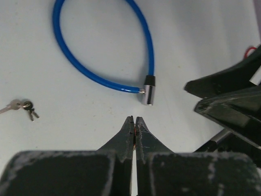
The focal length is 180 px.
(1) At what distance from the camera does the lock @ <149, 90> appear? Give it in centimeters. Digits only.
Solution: 34.8
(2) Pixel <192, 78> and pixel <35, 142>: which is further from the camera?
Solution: pixel <192, 78>
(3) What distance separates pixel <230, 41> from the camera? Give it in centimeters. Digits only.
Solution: 48.5
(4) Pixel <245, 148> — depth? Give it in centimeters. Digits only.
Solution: 43.9
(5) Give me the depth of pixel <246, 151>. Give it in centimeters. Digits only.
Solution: 43.7
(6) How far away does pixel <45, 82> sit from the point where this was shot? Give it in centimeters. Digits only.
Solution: 28.7
